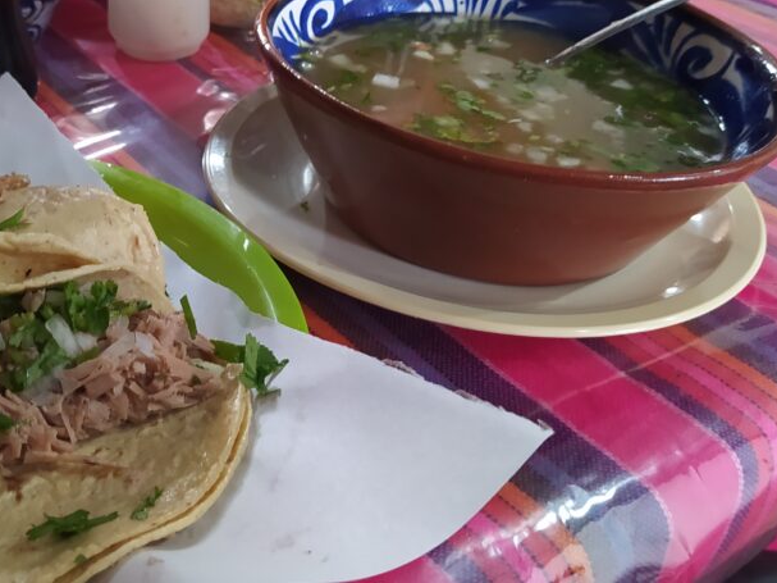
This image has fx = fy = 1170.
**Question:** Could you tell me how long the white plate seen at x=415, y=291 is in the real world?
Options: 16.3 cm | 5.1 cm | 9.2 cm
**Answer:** 16.3 cm

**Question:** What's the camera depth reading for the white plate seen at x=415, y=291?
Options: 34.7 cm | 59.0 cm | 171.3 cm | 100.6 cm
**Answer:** 34.7 cm

